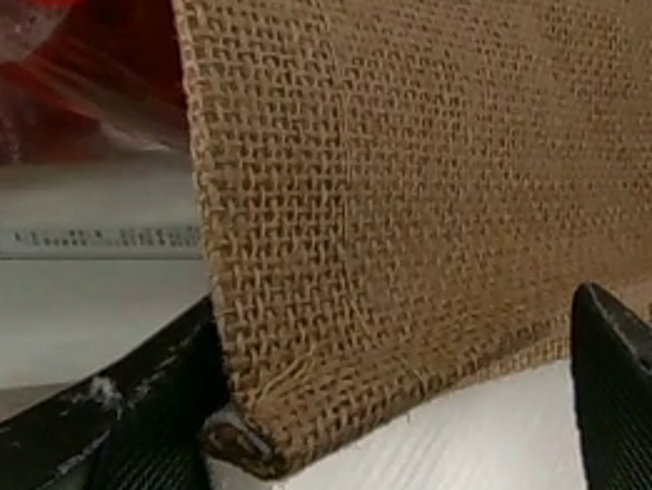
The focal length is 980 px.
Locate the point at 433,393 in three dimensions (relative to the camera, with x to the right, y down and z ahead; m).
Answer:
(0.014, 0.019, 0.127)

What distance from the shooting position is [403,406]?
0.404 ft

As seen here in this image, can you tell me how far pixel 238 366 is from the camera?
11.1 centimetres

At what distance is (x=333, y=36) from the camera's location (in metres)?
0.134

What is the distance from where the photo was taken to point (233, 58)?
120 millimetres

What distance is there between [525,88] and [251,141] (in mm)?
73

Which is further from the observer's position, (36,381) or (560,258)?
(36,381)

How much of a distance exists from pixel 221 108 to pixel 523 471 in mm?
171

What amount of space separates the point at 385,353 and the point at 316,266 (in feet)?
0.049

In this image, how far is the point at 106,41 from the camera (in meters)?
0.142

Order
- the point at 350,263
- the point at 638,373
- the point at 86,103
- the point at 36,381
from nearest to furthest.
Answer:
1. the point at 638,373
2. the point at 350,263
3. the point at 86,103
4. the point at 36,381

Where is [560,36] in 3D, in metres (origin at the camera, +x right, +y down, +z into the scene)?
(0.048, -0.042, 0.192)

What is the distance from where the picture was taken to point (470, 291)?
5.63 inches

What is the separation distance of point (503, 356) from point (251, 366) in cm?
4.4

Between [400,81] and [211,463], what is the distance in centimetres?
6.0

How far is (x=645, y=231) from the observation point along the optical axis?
0.649 ft

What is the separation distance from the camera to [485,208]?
0.153 meters

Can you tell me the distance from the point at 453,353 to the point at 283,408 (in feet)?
0.104

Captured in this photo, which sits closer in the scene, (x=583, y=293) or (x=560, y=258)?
(x=583, y=293)

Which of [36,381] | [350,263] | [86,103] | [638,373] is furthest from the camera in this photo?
[36,381]

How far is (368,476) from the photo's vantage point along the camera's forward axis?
289 mm

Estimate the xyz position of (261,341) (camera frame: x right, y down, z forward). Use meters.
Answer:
(-0.007, 0.011, 0.113)
